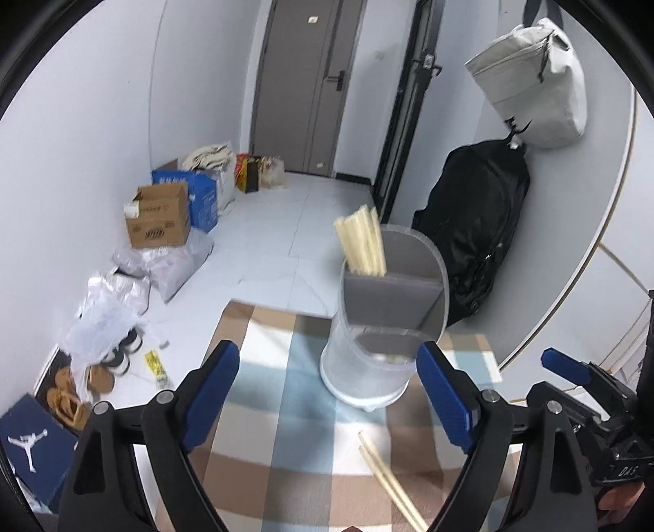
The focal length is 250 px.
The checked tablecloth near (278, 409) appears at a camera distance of 253 mm.
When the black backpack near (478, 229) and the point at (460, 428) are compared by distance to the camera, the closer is the point at (460, 428).
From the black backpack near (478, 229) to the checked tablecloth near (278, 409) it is 438 mm.
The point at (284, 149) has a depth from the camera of 2202 mm.
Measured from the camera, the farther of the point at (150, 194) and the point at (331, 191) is the point at (331, 191).
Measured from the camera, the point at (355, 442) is 236 mm away.
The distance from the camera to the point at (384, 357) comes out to 228 mm.
